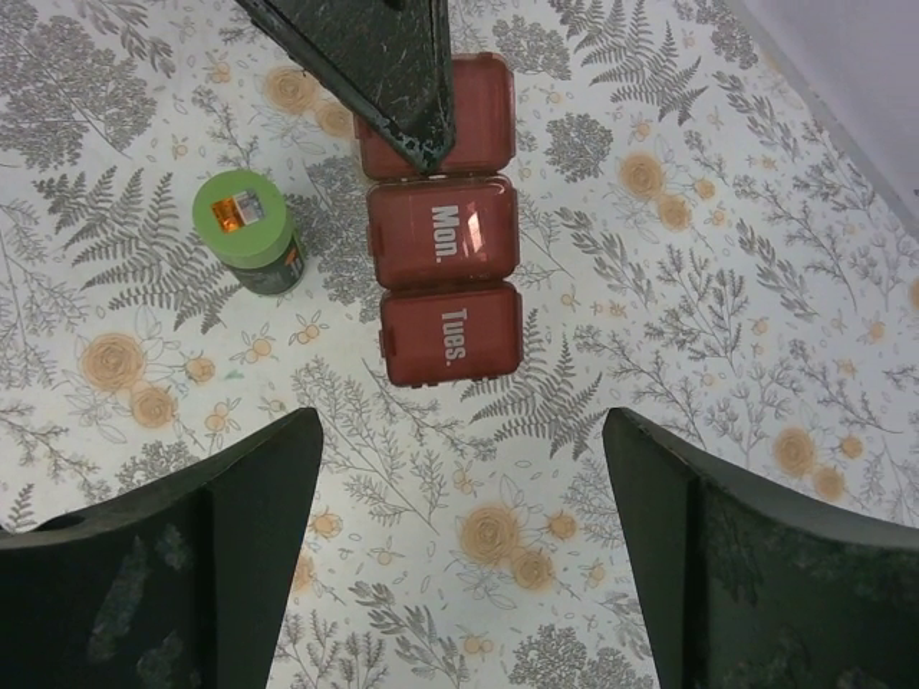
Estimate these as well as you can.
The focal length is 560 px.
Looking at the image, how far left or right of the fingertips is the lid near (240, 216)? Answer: 11.9 centimetres to the left
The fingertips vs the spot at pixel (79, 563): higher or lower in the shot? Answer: higher
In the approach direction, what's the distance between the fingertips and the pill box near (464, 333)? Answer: 2.4 centimetres
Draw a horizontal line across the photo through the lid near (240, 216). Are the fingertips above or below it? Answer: below
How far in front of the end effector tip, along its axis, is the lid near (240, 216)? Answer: 17.1 centimetres
